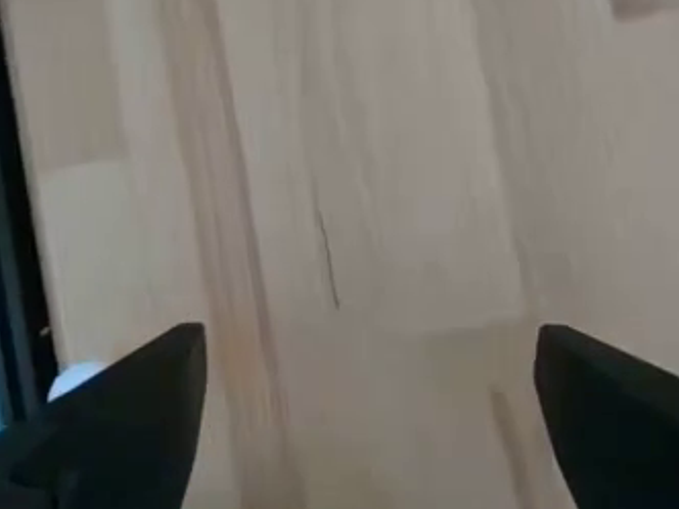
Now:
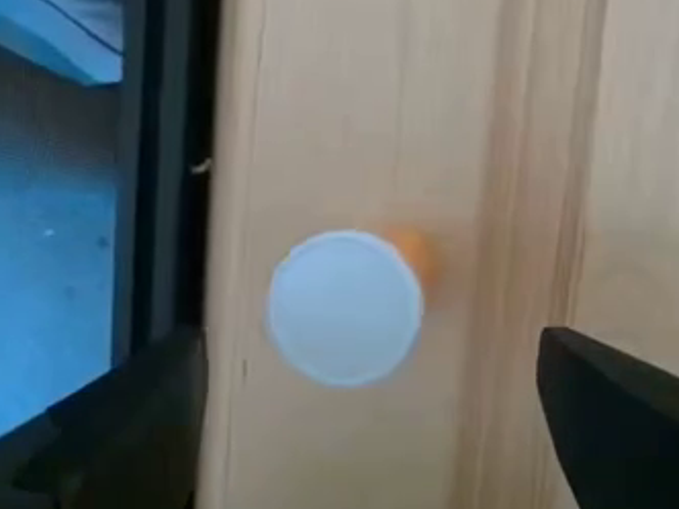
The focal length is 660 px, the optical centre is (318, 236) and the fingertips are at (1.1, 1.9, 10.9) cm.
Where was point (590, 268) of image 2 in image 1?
[279, 331]
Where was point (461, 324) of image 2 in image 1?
[219, 382]
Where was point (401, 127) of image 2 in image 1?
[150, 282]
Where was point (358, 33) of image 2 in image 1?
[113, 228]
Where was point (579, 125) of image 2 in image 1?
[252, 259]
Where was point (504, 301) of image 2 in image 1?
[237, 361]
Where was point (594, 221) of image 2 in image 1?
[274, 304]
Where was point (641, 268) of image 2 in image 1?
[307, 326]
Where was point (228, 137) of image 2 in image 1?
[55, 307]
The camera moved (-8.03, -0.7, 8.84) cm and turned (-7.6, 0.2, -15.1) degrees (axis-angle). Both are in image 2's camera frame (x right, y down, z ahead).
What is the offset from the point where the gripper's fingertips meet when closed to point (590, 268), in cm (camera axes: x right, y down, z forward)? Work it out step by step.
Match in image 1: (279, 331)
Lens distortion: small
Corrected for the turn = (279, 331) rotated by (7.6, -0.2, 15.1) degrees = (265, 230)
Disparity in x = 265 − 590 = -325 px
Pixels from centre = 265 − 318 = -53 px
Depth = (focal length × move right − pixels from centre × move ahead) ÷ disparity = (660 × (-8.03) − (-53) × 8.84) ÷ (-325) = (-5299.8 − (-468.52)) ÷ (-325) = -4831.28 ÷ (-325) = 14.9 cm
Right of the camera = (x − centre x) × depth ÷ focal length = (590 − 318) × 14.9 ÷ 660 = 6.1 cm
Down from the camera = (y − centre y) × depth ÷ focal length = (268 − 236) × 14.9 ÷ 660 = 0.7 cm
Offset = (right, down, depth) − fingertips = (6.1, 0.7, 14.9) − (1.1, 1.9, 10.9) = (5.0, -1.2, 4.0) cm
If I closed now, would that point be between the fingertips? no
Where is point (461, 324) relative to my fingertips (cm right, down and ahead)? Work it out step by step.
Match in image 1: (219, 382)
Lens distortion: small
Corrected for the turn = (219, 382) rotated by (7.6, -0.2, 15.1) degrees = (196, 263)
Disparity in x = 196 − 461 = -265 px
Pixels from centre = 196 − 318 = -122 px
Depth = (focal length × move right − pixels from centre × move ahead) ÷ disparity = (660 × (-8.03) − (-122) × 8.84) ÷ (-265) = (-5299.8 − (-1078.48)) ÷ (-265) = -4221.32 ÷ (-265) = 15.9 cm
Right of the camera = (x − centre x) × depth ÷ focal length = (461 − 318) × 15.9 ÷ 660 = 3.4 cm
Down from the camera = (y − centre y) × depth ÷ focal length = (324 − 236) × 15.9 ÷ 660 = 2.1 cm
Offset = (right, down, depth) − fingertips = (3.4, 2.1, 15.9) − (1.1, 1.9, 10.9) = (2.3, 0.2, 5.0) cm
If I closed now, would that point be between the fingertips? no
